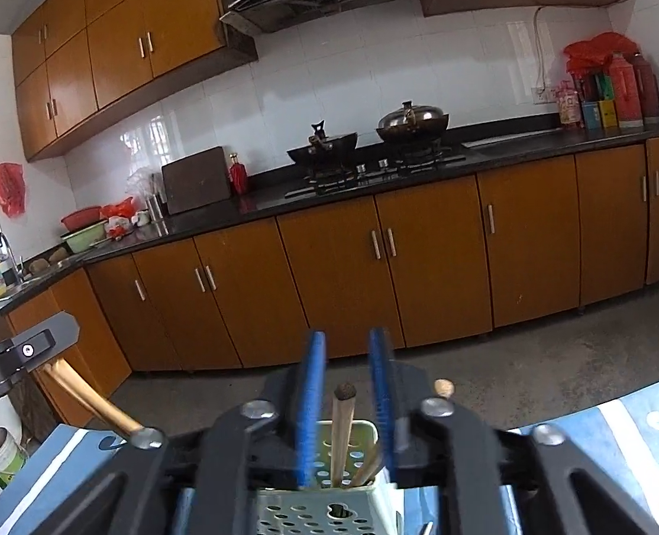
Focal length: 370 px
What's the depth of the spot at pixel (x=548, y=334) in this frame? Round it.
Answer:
1.3 metres.
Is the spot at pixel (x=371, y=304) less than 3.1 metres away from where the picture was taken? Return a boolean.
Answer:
True
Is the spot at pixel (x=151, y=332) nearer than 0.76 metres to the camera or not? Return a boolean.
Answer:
False
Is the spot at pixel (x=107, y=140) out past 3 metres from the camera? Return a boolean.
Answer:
False
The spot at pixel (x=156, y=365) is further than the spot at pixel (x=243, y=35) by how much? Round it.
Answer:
0.3 metres.
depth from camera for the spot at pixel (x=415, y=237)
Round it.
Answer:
1.3 metres.
